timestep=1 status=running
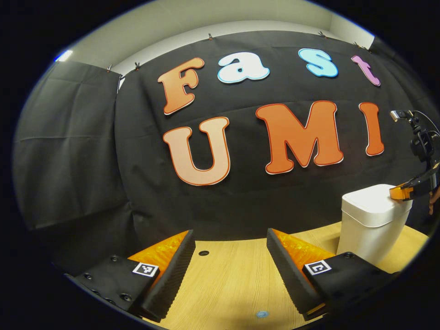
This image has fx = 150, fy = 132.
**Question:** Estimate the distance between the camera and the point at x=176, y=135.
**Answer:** 678 mm

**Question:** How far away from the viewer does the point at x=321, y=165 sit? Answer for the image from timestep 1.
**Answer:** 506 mm

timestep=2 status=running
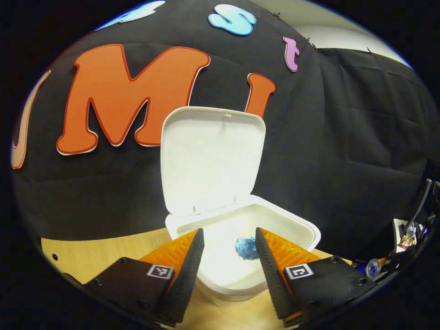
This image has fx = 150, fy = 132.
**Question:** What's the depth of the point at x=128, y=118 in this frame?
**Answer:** 268 mm

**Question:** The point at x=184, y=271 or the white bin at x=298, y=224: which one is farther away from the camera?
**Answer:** the white bin at x=298, y=224

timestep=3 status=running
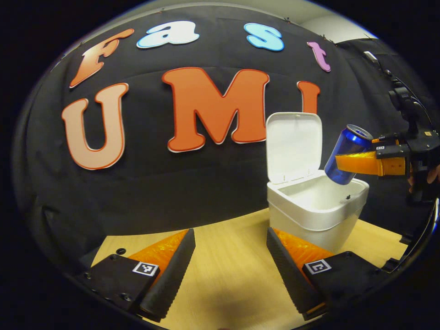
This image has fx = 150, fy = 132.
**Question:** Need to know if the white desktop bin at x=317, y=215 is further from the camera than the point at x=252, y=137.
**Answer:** no

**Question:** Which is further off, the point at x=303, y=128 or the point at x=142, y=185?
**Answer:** the point at x=142, y=185

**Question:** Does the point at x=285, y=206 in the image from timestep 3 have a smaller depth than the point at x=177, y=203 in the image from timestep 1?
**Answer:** yes

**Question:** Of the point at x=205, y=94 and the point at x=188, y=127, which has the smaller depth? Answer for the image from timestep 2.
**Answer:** the point at x=188, y=127

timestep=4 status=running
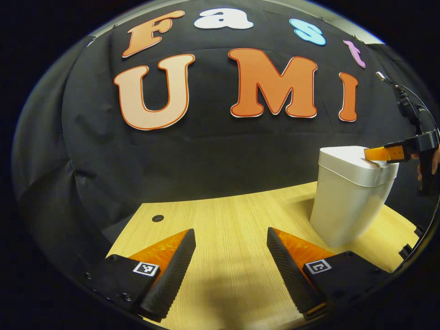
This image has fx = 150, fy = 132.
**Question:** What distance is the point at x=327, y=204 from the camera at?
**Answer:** 324 mm

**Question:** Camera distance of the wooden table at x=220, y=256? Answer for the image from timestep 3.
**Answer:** 409 mm

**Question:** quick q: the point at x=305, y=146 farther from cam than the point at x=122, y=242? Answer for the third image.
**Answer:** no

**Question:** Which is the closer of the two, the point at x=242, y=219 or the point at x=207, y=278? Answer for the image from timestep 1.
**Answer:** the point at x=207, y=278

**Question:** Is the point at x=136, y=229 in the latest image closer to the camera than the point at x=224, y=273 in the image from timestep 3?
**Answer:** no

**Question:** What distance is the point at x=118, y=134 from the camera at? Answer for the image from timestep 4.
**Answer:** 446 mm

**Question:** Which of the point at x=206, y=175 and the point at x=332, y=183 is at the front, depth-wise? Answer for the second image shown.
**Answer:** the point at x=206, y=175

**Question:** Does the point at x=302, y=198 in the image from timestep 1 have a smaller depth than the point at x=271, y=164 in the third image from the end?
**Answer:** yes

